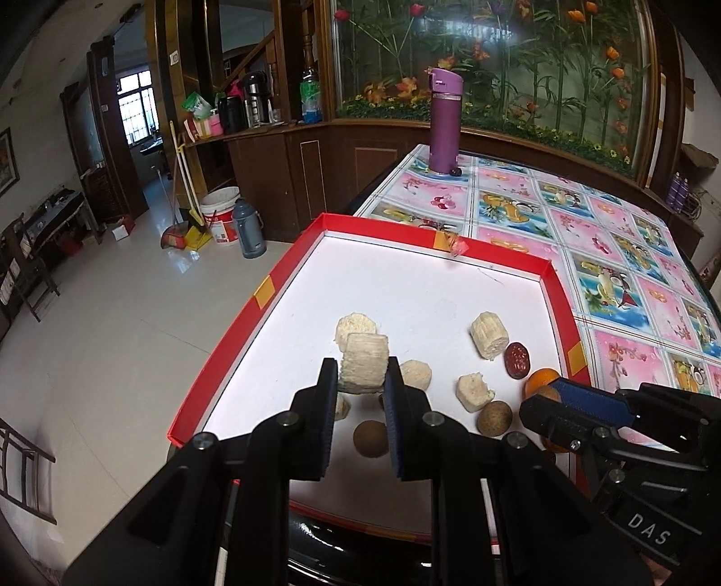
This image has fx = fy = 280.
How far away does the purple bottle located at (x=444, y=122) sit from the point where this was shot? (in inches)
roughly 17.4 in
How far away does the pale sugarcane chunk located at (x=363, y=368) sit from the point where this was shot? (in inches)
roughly 4.2 in
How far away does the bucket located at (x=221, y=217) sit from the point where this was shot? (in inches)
roughly 62.0 in
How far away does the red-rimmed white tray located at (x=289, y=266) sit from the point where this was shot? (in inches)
roughly 9.6 in
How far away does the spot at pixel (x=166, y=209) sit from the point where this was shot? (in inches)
roughly 96.5 in
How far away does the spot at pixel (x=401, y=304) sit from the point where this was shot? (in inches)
roughly 9.2 in
